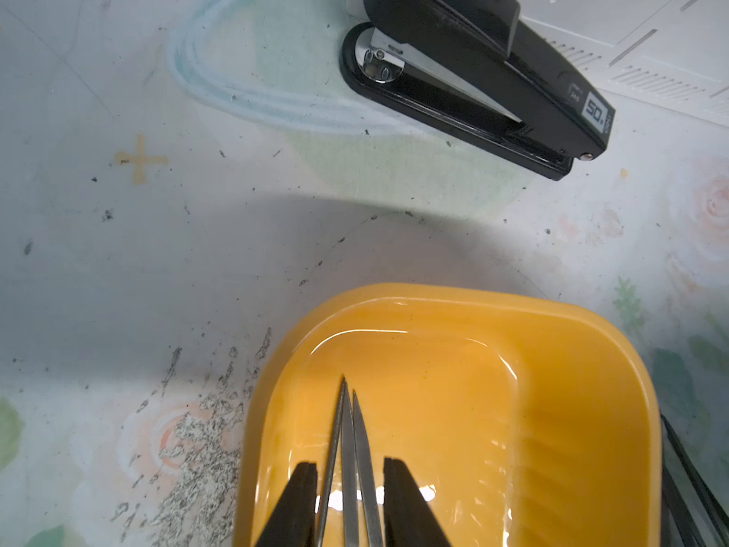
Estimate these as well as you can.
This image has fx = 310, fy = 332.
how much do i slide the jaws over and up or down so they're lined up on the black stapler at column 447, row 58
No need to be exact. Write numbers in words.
Right by four centimetres and up by eleven centimetres.
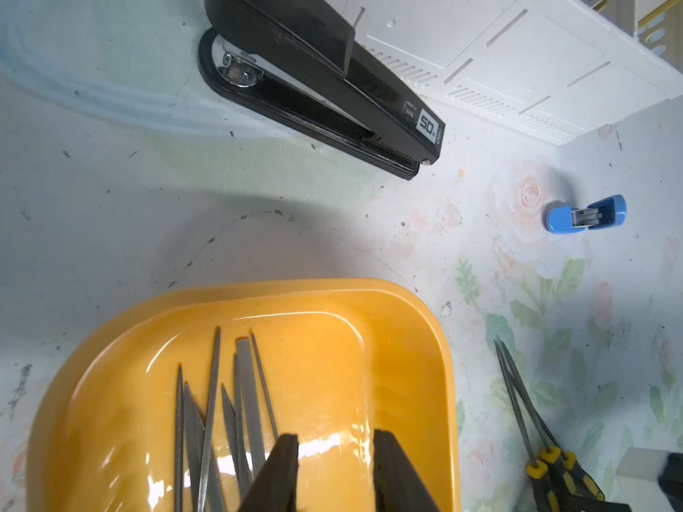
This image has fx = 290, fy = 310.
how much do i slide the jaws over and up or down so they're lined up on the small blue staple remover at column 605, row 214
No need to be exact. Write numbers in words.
Right by twenty-four centimetres and up by two centimetres.
